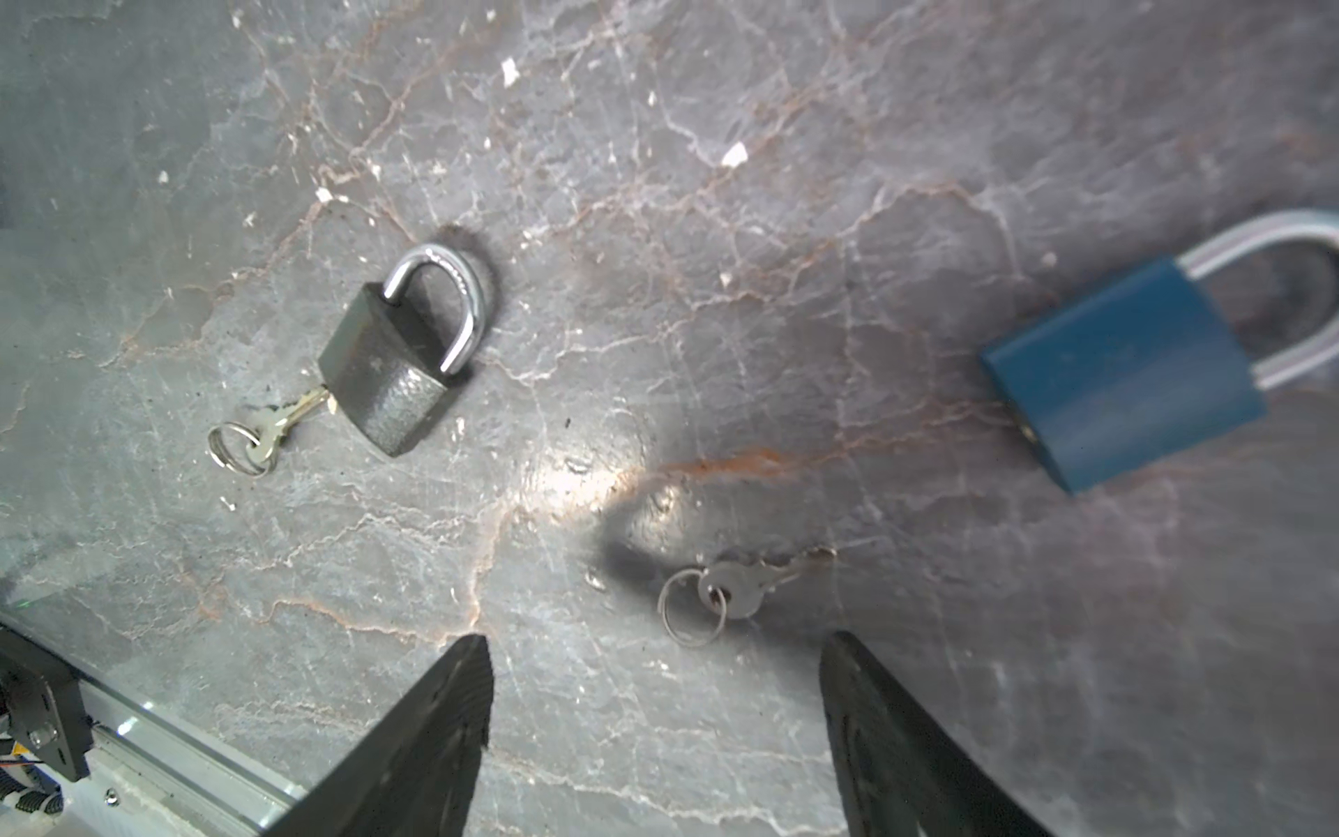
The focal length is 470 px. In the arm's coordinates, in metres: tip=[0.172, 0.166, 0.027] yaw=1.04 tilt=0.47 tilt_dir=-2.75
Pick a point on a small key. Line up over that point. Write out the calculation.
Small key: at (732, 579)
Where the gripper would land: (681, 614)
Error right in the image ≈ 0.012 m
Error up in the image ≈ 0.012 m
Image right, in the arm's axes = (cos(yaw), sin(yaw)) = (cos(1.04), sin(1.04)) = (0.506, 0.862)
Image up, in the arm's axes = (-sin(yaw), cos(yaw)) = (-0.862, 0.506)
Move = error right × image right + error up × image up = 0.012 × (0.506, 0.862) + 0.012 × (-0.862, 0.506) = (-0.004, 0.016) m
New position = tip + move = (0.172, 0.166) + (-0.004, 0.016) = (0.168, 0.182) m
Distance to move = √((-0.004)² + 0.016²) = 0.016 m
Lined up to begin with (within 0.02 m)? 0.016 < 0.02, so yes
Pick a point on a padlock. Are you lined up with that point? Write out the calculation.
Padlock: at (388, 367)
Where the gripper would land: (681, 614)
Error right in the image ≈ -0.069 m
Error up in the image ≈ 0.055 m
Image right, in the arm's axes = (cos(yaw), sin(yaw)) = (cos(1.04), sin(1.04)) = (0.506, 0.862)
Image up, in the arm's axes = (-sin(yaw), cos(yaw)) = (-0.862, 0.506)
Move = error right × image right + error up × image up = -0.069 × (0.506, 0.862) + 0.055 × (-0.862, 0.506) = (-0.082, -0.032) m
New position = tip + move = (0.172, 0.166) + (-0.082, -0.032) = (0.090, 0.134) m
Distance to move = √((-0.082)² + (-0.032)²) = 0.088 m
Lined up (within 0.02 m)? 0.088 ≥ 0.02, so no
